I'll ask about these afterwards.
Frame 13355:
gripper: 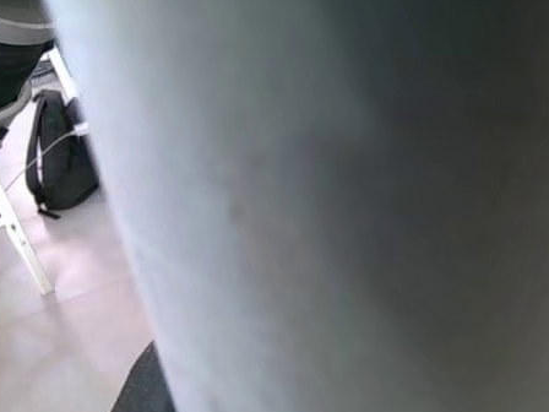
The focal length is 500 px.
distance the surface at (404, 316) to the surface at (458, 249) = 1 centimetre.
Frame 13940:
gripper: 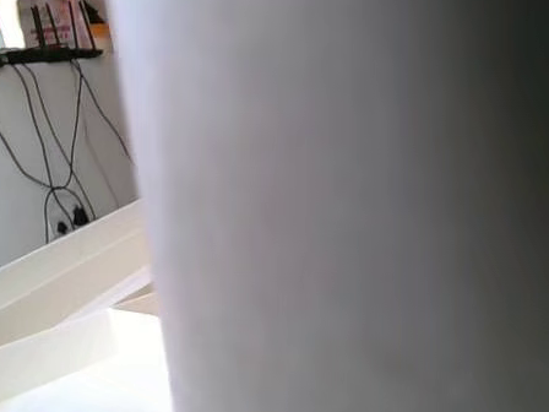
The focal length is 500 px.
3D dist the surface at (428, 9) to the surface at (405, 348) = 4 centimetres.
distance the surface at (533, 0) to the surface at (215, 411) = 6 centimetres.
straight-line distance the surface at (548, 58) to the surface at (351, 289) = 3 centimetres.
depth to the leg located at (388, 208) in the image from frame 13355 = 5 centimetres.
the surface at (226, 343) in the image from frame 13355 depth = 6 centimetres.
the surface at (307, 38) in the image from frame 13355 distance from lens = 4 centimetres.
